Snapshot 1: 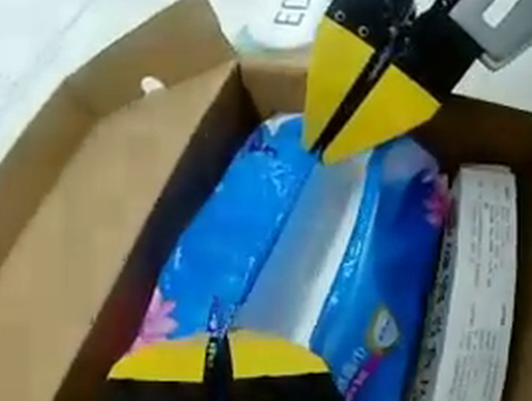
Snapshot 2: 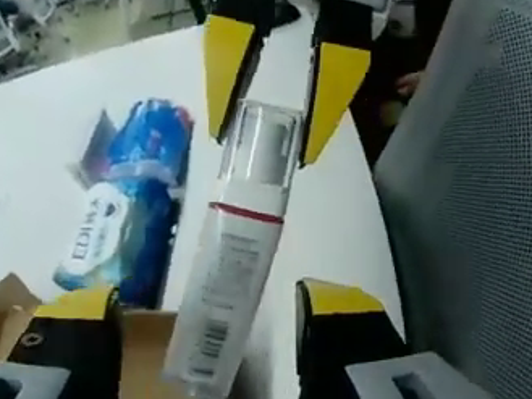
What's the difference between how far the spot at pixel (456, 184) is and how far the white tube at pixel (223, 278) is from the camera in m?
0.138 metres, approximately.
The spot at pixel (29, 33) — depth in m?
Around 2.509 metres.
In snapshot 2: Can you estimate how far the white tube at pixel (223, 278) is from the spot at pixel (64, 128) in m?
Looks like 0.583 metres.
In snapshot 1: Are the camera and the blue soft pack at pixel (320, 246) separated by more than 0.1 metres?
yes
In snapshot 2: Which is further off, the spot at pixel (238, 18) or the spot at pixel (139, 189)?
The more distant is the spot at pixel (139, 189).
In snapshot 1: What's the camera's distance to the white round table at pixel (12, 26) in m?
I'd estimate 0.411 metres.
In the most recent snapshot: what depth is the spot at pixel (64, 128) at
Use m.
Maybe 0.551 metres.
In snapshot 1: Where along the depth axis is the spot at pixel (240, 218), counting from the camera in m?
About 0.150 metres from the camera.
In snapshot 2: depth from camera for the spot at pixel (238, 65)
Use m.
Around 0.123 metres.
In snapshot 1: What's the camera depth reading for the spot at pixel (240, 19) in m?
Approximately 0.343 metres.
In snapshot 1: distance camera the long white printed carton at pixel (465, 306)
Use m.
Roughly 0.148 metres from the viewpoint.
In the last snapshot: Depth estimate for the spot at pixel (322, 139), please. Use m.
0.126 metres from the camera.
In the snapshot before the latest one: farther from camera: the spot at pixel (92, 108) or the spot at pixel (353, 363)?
That's the spot at pixel (92, 108).
